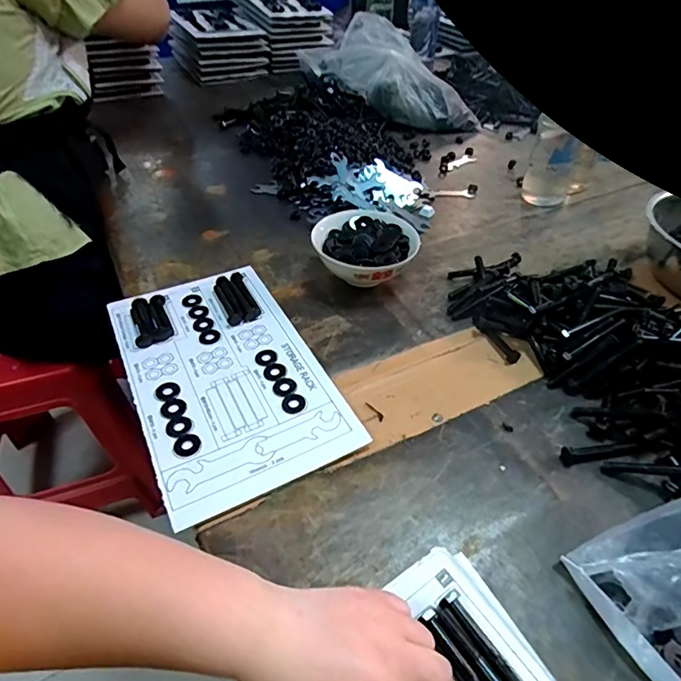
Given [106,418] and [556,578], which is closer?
[556,578]

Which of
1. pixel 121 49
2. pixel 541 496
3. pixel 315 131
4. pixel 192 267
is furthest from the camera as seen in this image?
pixel 121 49

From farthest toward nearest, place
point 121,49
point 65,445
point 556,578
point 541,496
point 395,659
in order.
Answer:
point 65,445
point 121,49
point 541,496
point 556,578
point 395,659

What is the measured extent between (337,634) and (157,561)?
0.352ft

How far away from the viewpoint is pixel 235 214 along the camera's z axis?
0.809 meters

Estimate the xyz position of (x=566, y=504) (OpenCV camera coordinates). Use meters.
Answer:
(0.200, 0.145, 0.417)

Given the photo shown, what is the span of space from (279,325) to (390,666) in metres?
0.391

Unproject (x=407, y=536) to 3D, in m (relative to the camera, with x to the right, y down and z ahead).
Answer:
(0.056, 0.165, 0.399)

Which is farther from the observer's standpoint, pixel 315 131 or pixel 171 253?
pixel 315 131

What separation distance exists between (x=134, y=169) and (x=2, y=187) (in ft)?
0.785

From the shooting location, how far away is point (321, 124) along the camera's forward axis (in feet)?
3.074

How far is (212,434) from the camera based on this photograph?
0.462 meters

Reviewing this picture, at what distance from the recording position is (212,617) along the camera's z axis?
9.64 inches

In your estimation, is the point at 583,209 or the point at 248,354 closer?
the point at 248,354

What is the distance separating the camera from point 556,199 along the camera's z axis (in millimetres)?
855

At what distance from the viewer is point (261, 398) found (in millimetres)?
497

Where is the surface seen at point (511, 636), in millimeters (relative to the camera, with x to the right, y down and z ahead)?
(120, 207, 331)

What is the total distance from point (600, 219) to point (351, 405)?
583 mm

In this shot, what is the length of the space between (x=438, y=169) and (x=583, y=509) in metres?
0.720

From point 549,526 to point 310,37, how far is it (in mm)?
1528

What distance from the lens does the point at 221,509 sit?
1.341 feet

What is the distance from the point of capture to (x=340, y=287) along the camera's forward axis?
2.135 ft

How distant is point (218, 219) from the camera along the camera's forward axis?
79.0 cm
